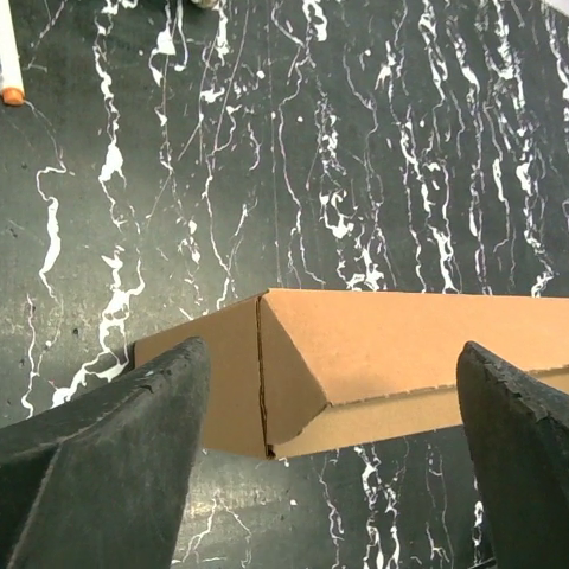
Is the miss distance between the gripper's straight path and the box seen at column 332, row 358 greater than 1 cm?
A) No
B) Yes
B)
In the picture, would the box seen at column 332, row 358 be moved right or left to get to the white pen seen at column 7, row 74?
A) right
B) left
B)
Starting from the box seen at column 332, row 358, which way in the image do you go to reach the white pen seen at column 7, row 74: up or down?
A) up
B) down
A)
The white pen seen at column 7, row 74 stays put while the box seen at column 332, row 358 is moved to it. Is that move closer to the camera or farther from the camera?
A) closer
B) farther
B)
